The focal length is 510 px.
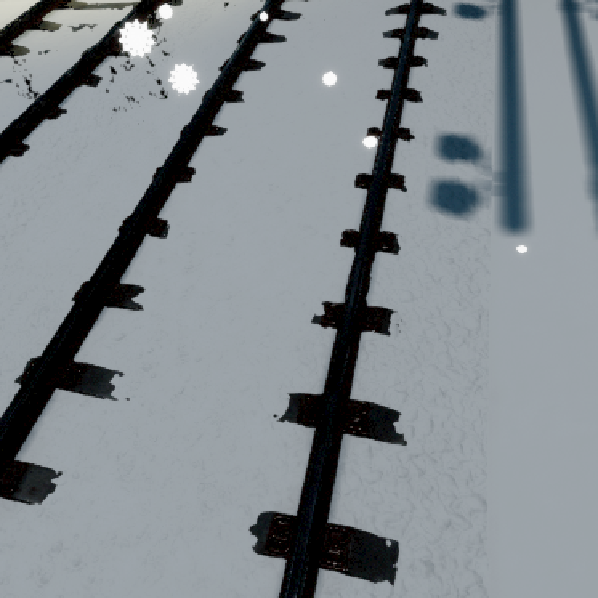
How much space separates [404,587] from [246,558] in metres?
0.85

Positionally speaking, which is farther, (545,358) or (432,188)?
(432,188)

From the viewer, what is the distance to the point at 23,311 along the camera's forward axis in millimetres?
4200

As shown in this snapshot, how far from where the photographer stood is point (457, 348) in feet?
12.1

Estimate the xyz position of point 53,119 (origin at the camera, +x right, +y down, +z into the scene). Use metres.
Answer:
(-3.14, -2.26, 6.58)

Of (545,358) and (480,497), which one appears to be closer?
(480,497)

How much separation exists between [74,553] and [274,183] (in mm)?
3645

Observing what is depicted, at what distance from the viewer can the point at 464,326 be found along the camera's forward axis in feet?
12.6

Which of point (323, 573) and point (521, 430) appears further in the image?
point (521, 430)

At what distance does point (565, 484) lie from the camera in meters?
3.04

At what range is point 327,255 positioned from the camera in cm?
429

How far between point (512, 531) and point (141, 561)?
82.7 inches

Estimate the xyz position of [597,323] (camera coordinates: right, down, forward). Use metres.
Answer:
(2.14, 0.19, 3.83)

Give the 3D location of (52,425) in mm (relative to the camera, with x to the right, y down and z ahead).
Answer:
(-1713, 882, 3400)

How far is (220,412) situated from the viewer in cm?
335

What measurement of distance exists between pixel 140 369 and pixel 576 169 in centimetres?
436

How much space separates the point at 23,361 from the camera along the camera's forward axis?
3.81 m

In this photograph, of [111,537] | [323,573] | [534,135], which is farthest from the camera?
[534,135]

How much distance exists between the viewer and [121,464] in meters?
3.19

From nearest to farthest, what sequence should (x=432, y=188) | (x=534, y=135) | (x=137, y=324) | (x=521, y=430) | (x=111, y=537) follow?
(x=111, y=537), (x=521, y=430), (x=137, y=324), (x=432, y=188), (x=534, y=135)

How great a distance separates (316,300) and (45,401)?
211cm

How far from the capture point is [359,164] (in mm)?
5178

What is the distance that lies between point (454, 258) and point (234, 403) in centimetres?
217
